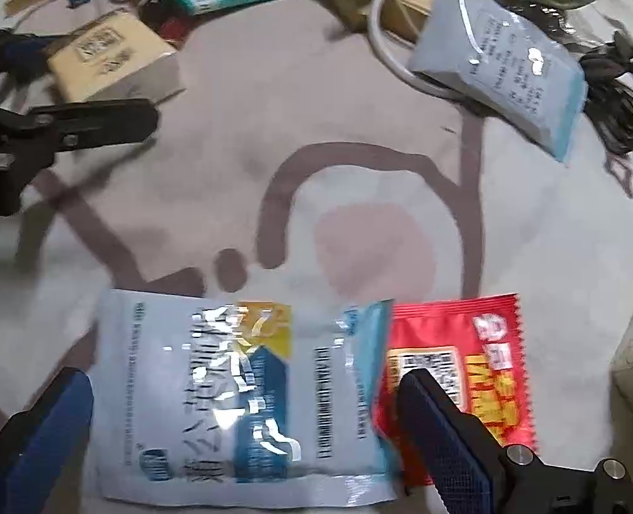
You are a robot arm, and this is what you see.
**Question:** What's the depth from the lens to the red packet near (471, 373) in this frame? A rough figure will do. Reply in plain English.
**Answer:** The estimated depth of the red packet near (471, 373) from the camera is 13 cm.

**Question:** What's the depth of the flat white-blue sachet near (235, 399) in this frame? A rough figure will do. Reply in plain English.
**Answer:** The estimated depth of the flat white-blue sachet near (235, 399) from the camera is 11 cm.

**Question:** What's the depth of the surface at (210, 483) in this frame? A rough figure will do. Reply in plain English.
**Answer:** The estimated depth of the surface at (210, 483) from the camera is 10 cm.

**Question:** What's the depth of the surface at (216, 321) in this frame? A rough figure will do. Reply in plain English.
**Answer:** The estimated depth of the surface at (216, 321) from the camera is 12 cm.

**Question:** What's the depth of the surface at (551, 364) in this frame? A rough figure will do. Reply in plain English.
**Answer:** The estimated depth of the surface at (551, 364) from the camera is 13 cm.

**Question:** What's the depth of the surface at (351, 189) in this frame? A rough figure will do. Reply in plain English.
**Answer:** The estimated depth of the surface at (351, 189) from the camera is 15 cm.

